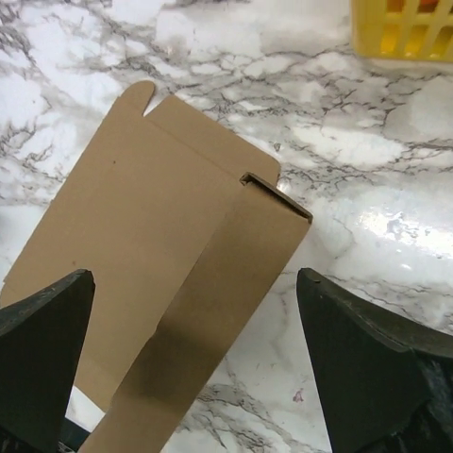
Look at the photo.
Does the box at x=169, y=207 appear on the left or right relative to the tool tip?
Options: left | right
left
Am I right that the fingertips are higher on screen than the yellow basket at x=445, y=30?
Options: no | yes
no
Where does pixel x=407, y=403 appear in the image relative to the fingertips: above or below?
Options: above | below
below
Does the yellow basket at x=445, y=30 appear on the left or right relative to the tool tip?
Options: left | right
right
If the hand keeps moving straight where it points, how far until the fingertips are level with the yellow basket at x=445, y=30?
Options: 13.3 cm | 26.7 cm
13.3 cm
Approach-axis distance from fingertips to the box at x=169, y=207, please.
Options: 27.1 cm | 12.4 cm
12.4 cm
